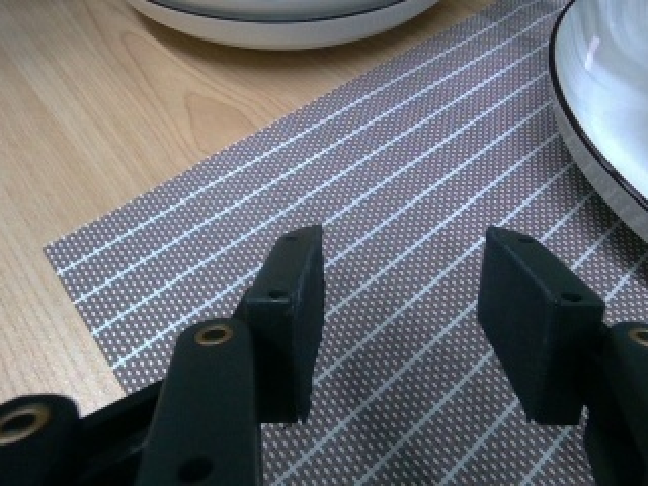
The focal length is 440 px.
less depth (the spot at pixel (241, 359) vs the spot at pixel (472, 264)) = the spot at pixel (241, 359)
depth reading for the spot at pixel (86, 104) = 0.184 m
camera distance the spot at pixel (337, 136) minus the spot at pixel (406, 248) = 0.029 m
farther target (the spot at pixel (272, 367), the spot at pixel (43, 209)) = the spot at pixel (43, 209)
the spot at pixel (43, 209) ↔ the spot at pixel (86, 104) distance = 0.054 m
